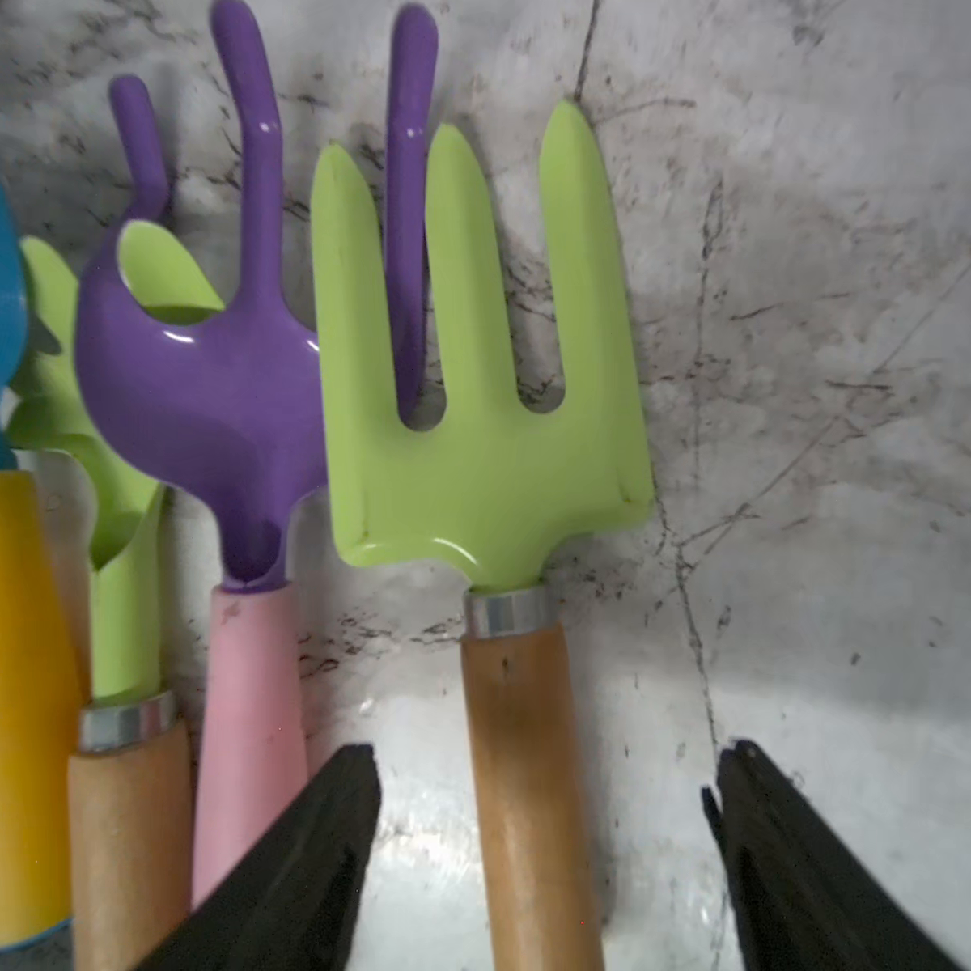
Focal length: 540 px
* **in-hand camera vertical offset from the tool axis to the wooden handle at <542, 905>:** 3.2 cm down.
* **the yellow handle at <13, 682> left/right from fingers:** 12.5 cm to the left.
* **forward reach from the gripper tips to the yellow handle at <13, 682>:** 2.9 cm.
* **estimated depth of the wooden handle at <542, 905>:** 10.7 cm.
